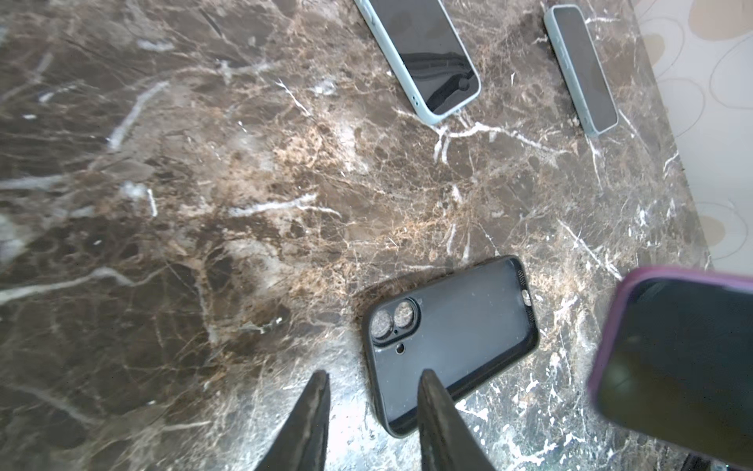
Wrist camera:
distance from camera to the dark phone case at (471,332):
19.4cm
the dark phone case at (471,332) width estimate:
7.6cm
